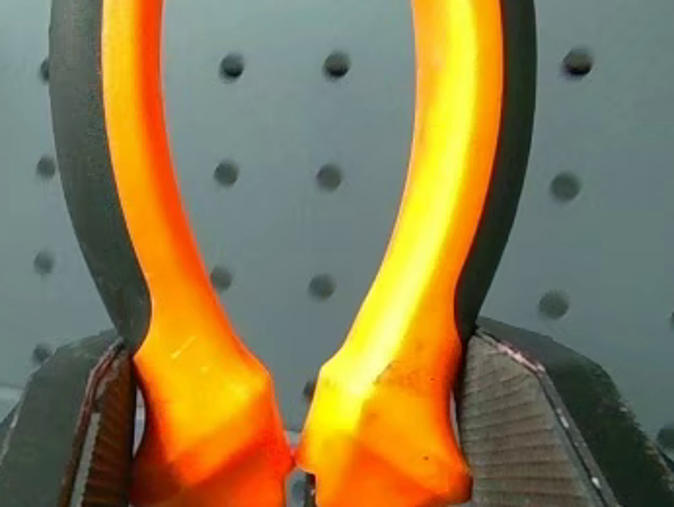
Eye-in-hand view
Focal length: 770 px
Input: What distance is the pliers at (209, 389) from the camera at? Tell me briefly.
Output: From the lens, the pliers at (209, 389) is about 8.4 centimeters away.
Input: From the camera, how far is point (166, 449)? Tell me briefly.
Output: From the lens, point (166, 449) is about 8.3 centimeters away.
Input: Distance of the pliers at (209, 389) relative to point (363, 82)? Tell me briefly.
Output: The direct distance between point (363, 82) and the pliers at (209, 389) works out to 13.1 centimeters.
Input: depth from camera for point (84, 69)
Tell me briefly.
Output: In camera coordinates, point (84, 69) has a depth of 7.8 centimeters.
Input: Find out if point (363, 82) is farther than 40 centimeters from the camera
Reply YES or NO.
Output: NO
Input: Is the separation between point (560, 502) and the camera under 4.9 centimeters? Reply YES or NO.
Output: NO
